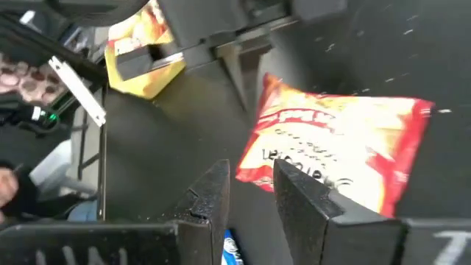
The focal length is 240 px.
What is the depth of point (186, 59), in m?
0.19
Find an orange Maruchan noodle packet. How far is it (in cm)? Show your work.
Pixel: (347, 137)
Edges: (255, 126), (413, 159)
Apparent size = sqrt((413 - 255)^2 + (159 - 126)^2) = 161 px
True size ≈ 12.7 cm
Distance = focal length * true size / apparent size = 240 * 12.7 / 161 = 18.9 cm
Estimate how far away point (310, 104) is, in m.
0.20
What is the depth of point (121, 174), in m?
0.39
